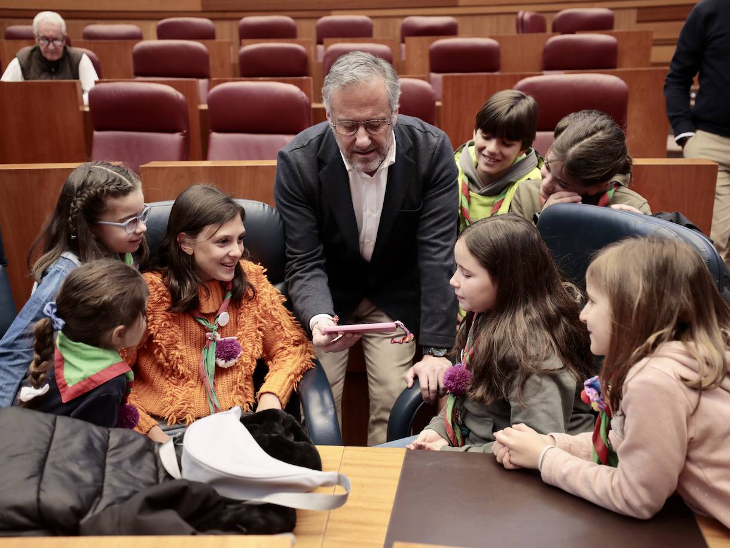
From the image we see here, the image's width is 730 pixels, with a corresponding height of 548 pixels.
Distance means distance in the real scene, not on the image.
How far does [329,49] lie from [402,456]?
3117mm

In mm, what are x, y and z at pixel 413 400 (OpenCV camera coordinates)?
(84, 220, 1148)

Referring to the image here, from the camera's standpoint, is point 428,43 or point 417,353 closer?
point 417,353

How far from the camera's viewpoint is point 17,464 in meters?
0.63

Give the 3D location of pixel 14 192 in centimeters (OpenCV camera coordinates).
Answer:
(-86, -20, 161)

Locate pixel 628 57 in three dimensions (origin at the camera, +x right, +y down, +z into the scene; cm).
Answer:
(151, -124, 380)

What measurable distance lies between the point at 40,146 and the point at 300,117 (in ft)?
3.41

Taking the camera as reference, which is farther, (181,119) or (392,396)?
(181,119)

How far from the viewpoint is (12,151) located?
249cm

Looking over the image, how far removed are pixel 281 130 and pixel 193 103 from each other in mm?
635

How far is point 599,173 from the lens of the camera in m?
1.25

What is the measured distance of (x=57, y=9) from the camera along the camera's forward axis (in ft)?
18.1

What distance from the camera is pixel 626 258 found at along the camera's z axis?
0.69 meters

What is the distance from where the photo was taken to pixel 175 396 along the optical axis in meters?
1.14

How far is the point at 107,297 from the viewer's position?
0.92 m

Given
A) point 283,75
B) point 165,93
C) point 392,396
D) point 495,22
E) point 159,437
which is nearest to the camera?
point 159,437

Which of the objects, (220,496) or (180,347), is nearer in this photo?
(220,496)

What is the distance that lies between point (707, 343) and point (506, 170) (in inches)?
38.5

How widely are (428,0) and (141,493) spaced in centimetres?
538

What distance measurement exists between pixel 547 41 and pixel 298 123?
1902 millimetres

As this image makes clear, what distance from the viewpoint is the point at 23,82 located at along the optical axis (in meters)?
2.45

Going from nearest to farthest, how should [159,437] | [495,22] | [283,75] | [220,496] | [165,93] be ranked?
[220,496] < [159,437] < [165,93] < [283,75] < [495,22]

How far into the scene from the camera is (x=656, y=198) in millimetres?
1626
